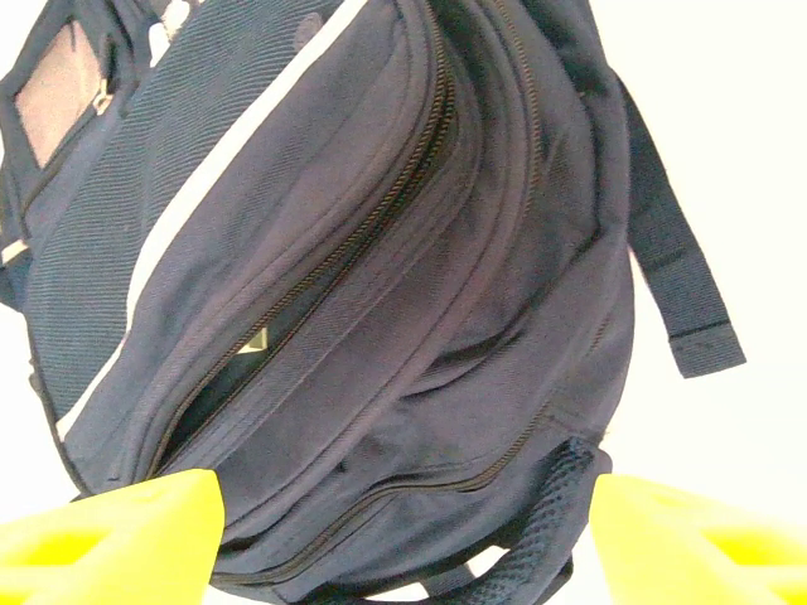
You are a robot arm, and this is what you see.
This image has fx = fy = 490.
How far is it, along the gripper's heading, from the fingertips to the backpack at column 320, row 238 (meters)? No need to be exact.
About 0.06m.
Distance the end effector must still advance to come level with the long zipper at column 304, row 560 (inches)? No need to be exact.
Roughly 2in.
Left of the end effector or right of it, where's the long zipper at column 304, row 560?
Left, that's it.
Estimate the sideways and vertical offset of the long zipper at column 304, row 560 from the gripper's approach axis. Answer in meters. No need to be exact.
It's 0.04m left and 0.09m down in the gripper's frame.
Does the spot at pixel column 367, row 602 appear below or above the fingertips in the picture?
The spot at pixel column 367, row 602 appears below the fingertips in the picture.
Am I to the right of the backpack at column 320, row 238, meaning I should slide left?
Yep
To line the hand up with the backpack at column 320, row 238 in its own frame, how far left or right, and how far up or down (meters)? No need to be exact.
In gripper coordinates, pointing the fingers straight at the backpack at column 320, row 238 calls for a shift of 0.02m left and 0.03m up.
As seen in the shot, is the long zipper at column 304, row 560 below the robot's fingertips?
Yep.
